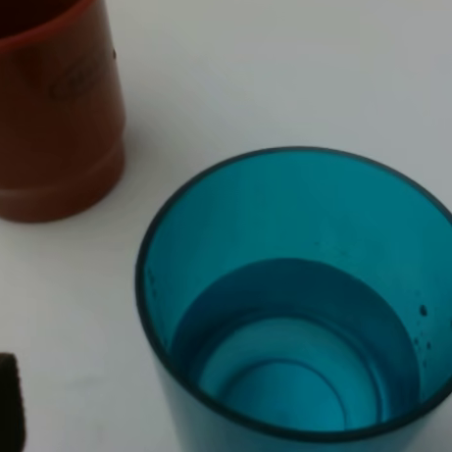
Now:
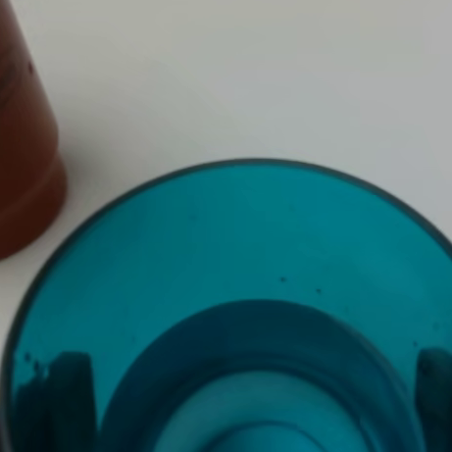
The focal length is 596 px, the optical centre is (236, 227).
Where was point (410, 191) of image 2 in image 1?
hidden
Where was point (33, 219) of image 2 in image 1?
[97, 186]
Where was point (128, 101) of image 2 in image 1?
[179, 92]
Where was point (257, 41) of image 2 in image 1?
[296, 49]
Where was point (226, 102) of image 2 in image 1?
[266, 101]
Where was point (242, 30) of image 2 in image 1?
[283, 38]
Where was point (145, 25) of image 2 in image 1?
[196, 25]
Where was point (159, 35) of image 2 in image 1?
[208, 35]
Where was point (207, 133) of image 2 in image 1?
[248, 127]
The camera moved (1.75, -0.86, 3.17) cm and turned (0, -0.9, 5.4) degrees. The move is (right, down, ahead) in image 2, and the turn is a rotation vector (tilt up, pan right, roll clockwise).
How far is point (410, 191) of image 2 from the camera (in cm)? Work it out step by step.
Same point in image 1: hidden, so can't triangulate
Depth ≈ 22.6 cm
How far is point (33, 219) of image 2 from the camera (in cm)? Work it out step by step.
Same point in image 1: (97, 186)
Lens distortion: small
With the camera's turn undone = (97, 186) rotated by (0, 0.9, -5.4) degrees = (104, 199)
Shift in x = 104 - 33 = 71 px
Pixels from centre = 104 - 236 = -132 px
Depth = (focal length × move right - pixels from centre × move ahead) / shift = (596 × 1.75 - (-132) × 3.17) / 71 = (1043 - (-418.44)) / 71 = 1461.44 / 71 = 20.6 cm
